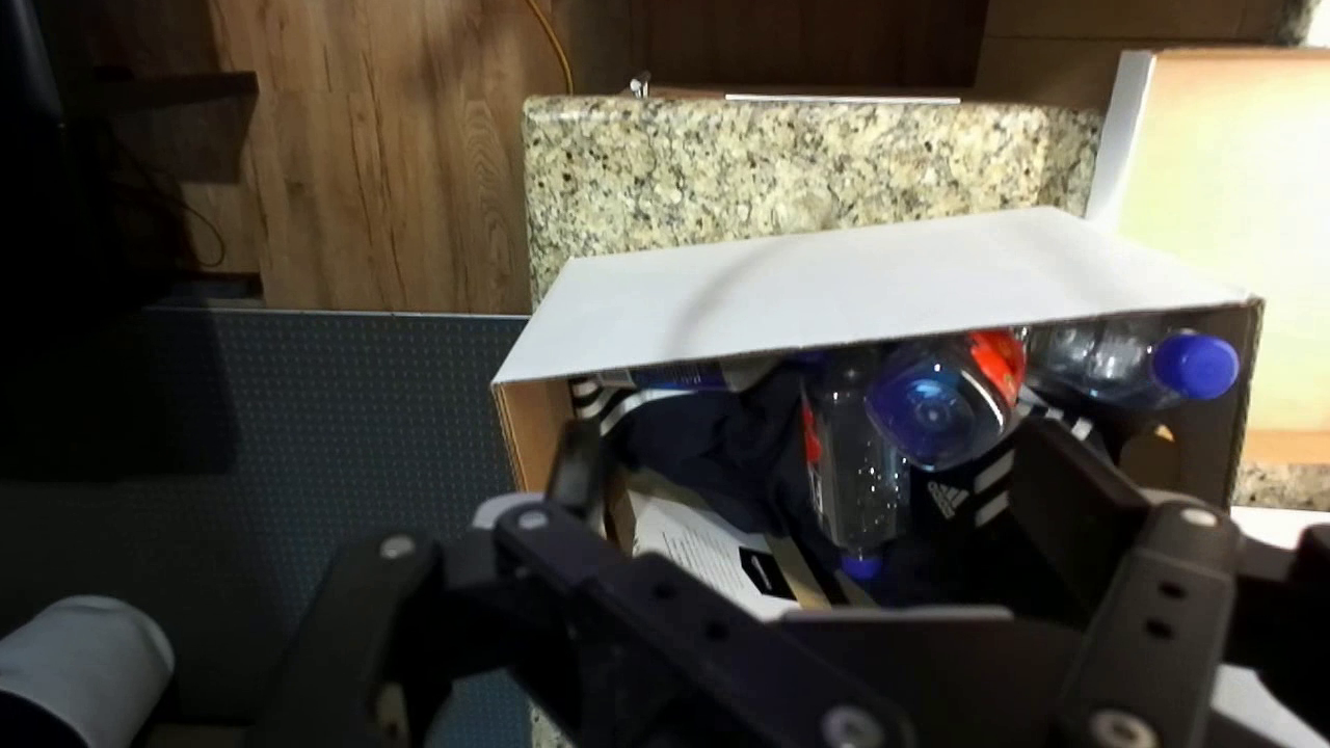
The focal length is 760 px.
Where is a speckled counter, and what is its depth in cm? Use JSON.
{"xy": [810, 166], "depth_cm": 60.2}
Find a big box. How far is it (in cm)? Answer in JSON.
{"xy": [830, 300], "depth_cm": 43.9}
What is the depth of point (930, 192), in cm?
60.7
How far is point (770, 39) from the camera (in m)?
1.347
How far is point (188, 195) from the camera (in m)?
1.495
